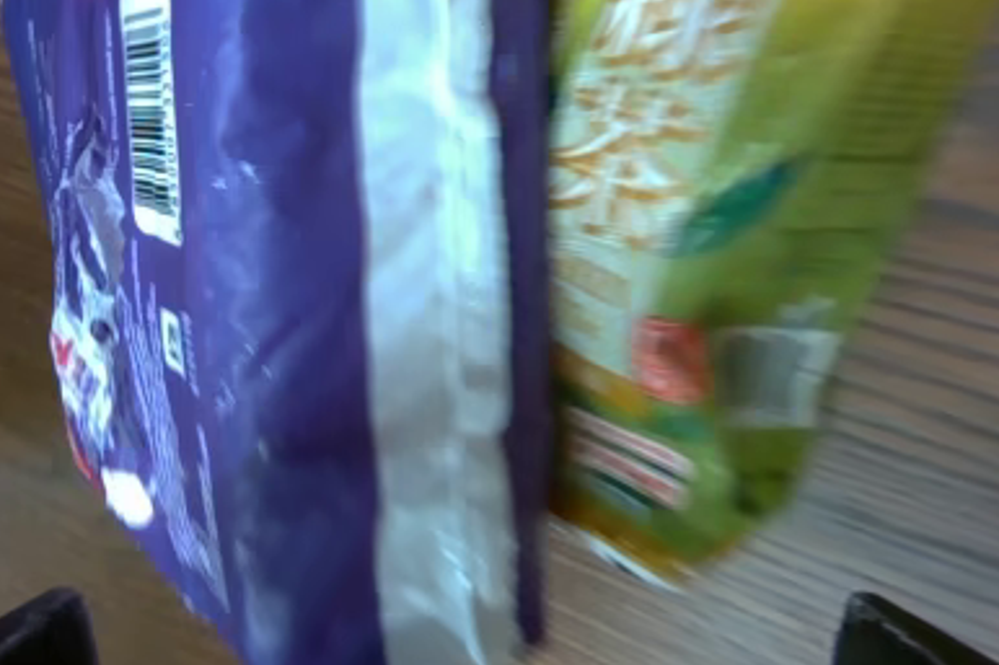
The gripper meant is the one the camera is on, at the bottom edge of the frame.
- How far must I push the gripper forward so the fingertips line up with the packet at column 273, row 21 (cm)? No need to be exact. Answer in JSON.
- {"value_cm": 3}
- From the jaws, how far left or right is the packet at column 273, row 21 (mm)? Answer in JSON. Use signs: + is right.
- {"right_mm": -22}
